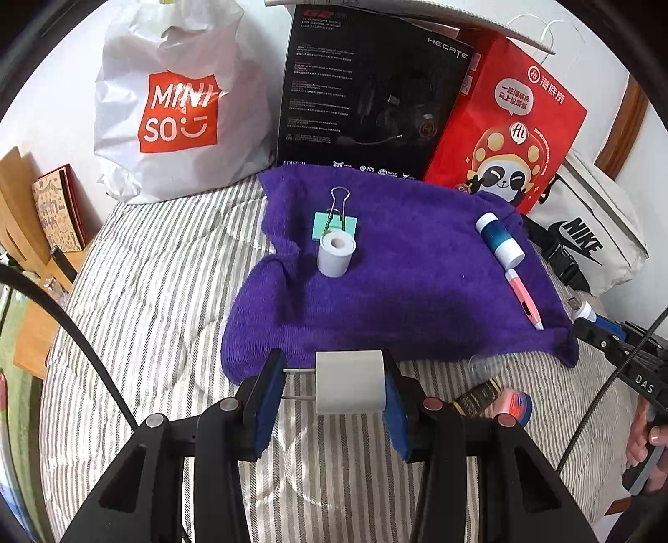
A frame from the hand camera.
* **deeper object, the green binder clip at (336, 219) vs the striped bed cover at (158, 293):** green binder clip
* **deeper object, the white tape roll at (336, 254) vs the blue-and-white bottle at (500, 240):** blue-and-white bottle
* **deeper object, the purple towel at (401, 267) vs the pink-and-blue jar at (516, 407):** purple towel
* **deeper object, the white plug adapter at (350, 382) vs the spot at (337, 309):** spot at (337, 309)
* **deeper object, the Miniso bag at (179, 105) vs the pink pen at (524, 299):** pink pen
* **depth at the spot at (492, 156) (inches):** 11
